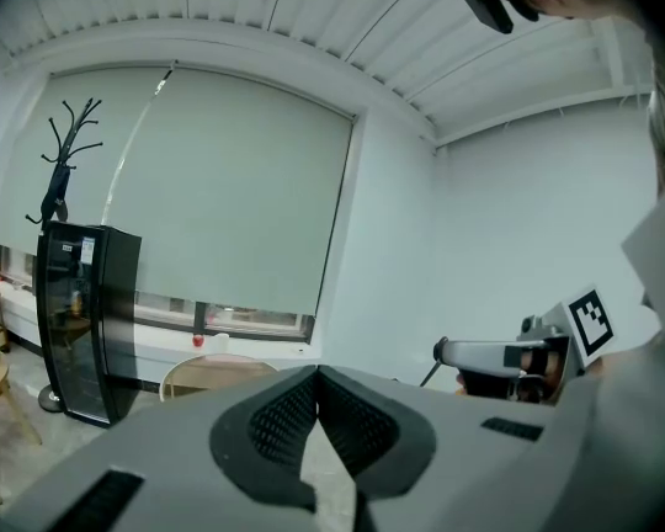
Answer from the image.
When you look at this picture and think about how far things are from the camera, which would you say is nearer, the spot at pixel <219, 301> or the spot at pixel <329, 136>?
spot at pixel <219, 301>
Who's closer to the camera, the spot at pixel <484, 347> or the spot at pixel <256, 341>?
spot at pixel <484, 347>
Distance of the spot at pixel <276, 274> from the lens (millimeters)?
1366
